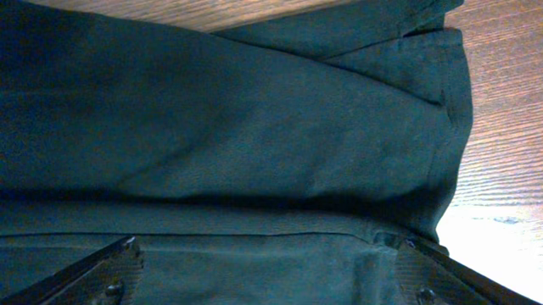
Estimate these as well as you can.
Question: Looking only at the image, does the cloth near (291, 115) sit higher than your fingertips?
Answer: Yes.

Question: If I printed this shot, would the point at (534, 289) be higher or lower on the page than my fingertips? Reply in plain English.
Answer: The point at (534, 289) is lower in the shot.

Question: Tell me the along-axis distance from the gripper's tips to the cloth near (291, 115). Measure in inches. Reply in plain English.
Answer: The along-axis distance from the fingertips to the cloth works out to 4.9 inches.

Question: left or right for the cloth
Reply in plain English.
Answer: To grasp the cloth, the jaws have to slide right.

